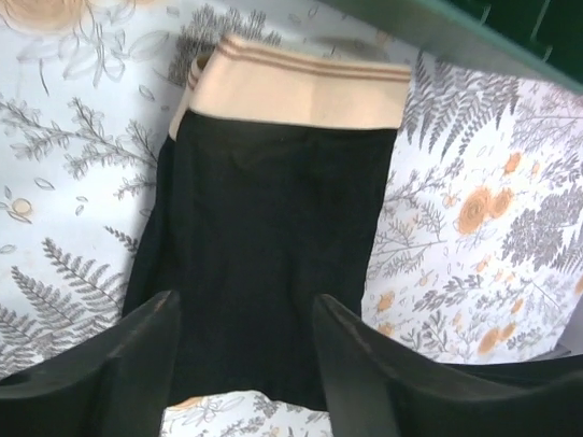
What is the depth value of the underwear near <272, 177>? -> 23.1 centimeters.
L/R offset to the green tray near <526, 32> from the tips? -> 14.4 centimeters right.
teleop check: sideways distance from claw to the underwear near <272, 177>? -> 1.4 centimeters right.
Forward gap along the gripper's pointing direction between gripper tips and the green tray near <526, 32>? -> 14.3 centimeters.
